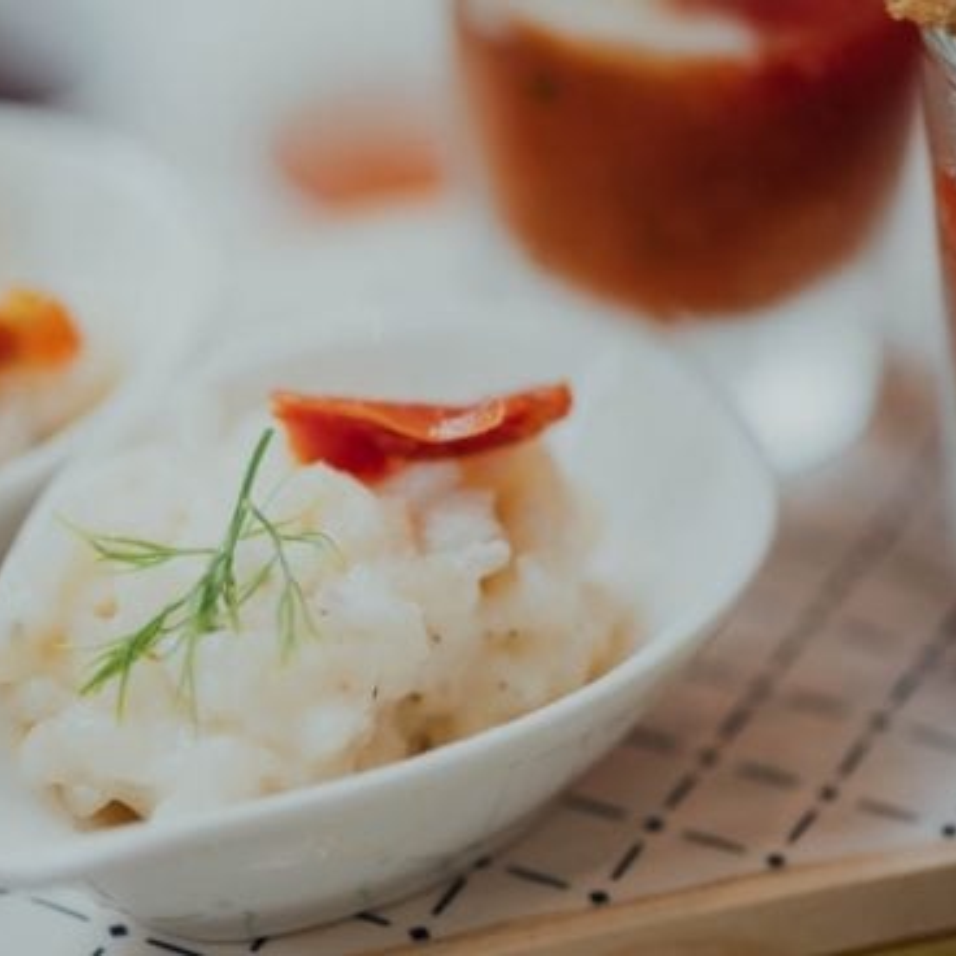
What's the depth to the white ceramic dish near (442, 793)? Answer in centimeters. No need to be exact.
37 cm
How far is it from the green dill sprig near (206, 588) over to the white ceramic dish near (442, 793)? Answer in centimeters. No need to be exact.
3 cm
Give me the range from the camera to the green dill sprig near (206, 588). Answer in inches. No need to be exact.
15 in
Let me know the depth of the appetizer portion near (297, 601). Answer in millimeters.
370 mm
